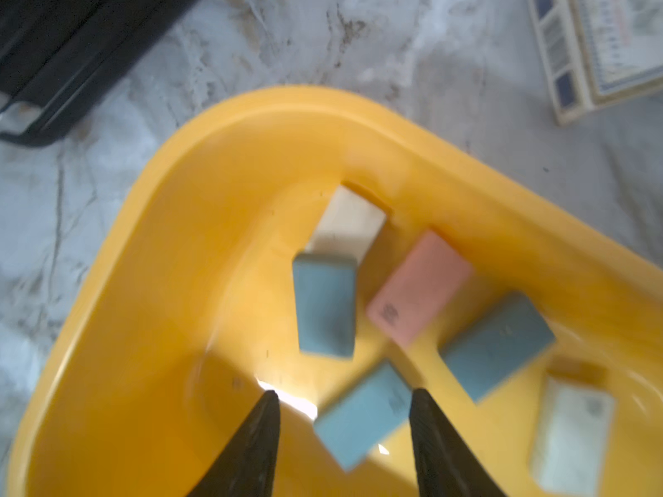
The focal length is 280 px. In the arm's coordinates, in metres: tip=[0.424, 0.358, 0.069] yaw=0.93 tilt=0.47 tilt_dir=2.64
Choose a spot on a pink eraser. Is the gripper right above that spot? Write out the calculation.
Pink eraser: at (420, 291)
Spot straight below the gripper: (354, 361)
Error right in the image ≈ 0.028 m
Error up in the image ≈ 0.032 m
Image right, in the arm's axes = (cos(yaw), sin(yaw)) = (cos(0.93), sin(0.93)) = (0.598, 0.802)
Image up, in the arm's axes = (-sin(yaw), cos(yaw)) = (-0.802, 0.598)
Move = error right × image right + error up × image up = 0.028 × (0.598, 0.802) + 0.032 × (-0.802, 0.598) = (-0.009, 0.042) m
New position = tip + move = (0.424, 0.358) + (-0.009, 0.042) = (0.415, 0.400) m
Distance to move = √((-0.009)² + 0.042²) = 0.043 m
Lined up (within 0.02 m)? 0.043 ≥ 0.02, so no
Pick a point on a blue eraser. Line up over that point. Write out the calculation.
Blue eraser: at (363, 419)
Spot straight below the gripper: (354, 361)
Error right in the image ≈ 0.005 m
Error up in the image ≈ -0.020 m
Image right, in the arm's axes = (cos(yaw), sin(yaw)) = (cos(0.93), sin(0.93)) = (0.598, 0.802)
Image up, in the arm's axes = (-sin(yaw), cos(yaw)) = (-0.802, 0.598)
Move = error right × image right + error up × image up = 0.005 × (0.598, 0.802) + (-0.020) × (-0.802, 0.598) = (0.019, -0.008) m
New position = tip + move = (0.424, 0.358) + (0.019, -0.008) = (0.443, 0.350) m
Distance to move = √(0.019² + (-0.008)²) = 0.021 m
Lined up before the move (within 0.02 m)? 0.021 ≥ 0.02, so no
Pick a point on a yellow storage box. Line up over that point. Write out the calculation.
Yellow storage box: at (146, 255)
Spot straight below the gripper: (354, 361)
Error right in the image ≈ -0.056 m
Error up in the image ≈ 0.047 m
Image right, in the arm's axes = (cos(yaw), sin(yaw)) = (cos(0.93), sin(0.93)) = (0.598, 0.802)
Image up, in the arm's axes = (-sin(yaw), cos(yaw)) = (-0.802, 0.598)
Move = error right × image right + error up × image up = -0.056 × (0.598, 0.802) + 0.047 × (-0.802, 0.598) = (-0.071, -0.017) m
New position = tip + move = (0.424, 0.358) + (-0.071, -0.017) = (0.353, 0.341) m
Distance to move = √((-0.071)² + (-0.017)²) = 0.073 m
Lined up before the move (within 0.02 m)? 0.073 ≥ 0.02, so no
